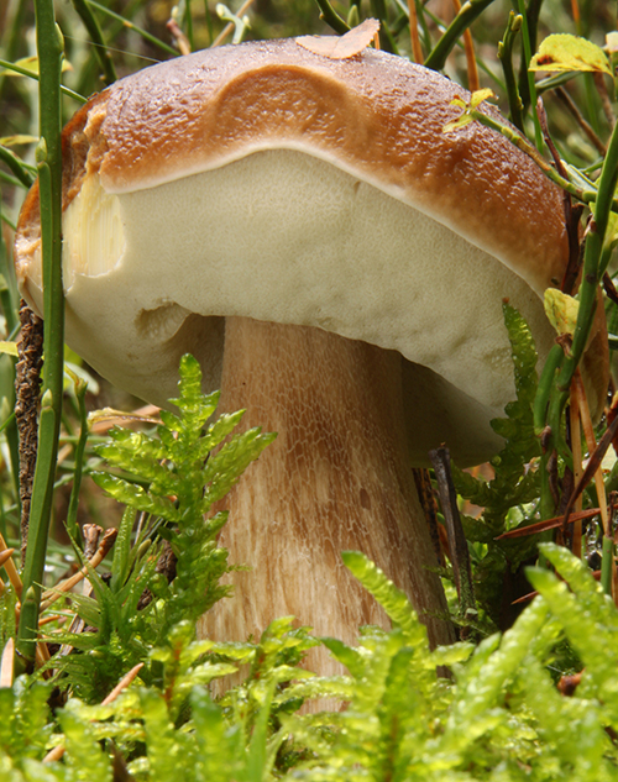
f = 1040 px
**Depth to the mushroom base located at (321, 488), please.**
158 millimetres

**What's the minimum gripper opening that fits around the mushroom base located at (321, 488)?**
30 millimetres

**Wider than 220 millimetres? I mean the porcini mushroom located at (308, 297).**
no

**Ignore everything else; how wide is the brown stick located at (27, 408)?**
3 millimetres

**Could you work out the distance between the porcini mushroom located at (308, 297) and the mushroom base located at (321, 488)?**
29 millimetres

